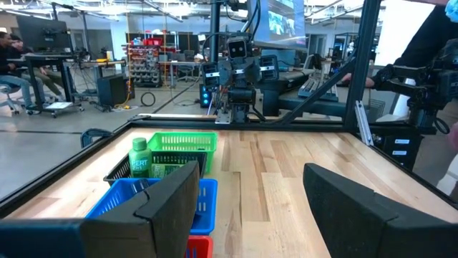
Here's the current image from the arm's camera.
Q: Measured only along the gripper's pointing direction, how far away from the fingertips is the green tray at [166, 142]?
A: 36.6 cm.
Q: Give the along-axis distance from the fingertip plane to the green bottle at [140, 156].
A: 24.9 cm.
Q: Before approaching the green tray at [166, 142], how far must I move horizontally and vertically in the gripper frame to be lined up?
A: 15.1 cm to the left and 13.8 cm down.
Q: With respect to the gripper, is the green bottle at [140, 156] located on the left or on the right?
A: Left.
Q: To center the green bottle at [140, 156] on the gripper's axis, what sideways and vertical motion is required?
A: 16.1 cm to the left and 11.5 cm down.
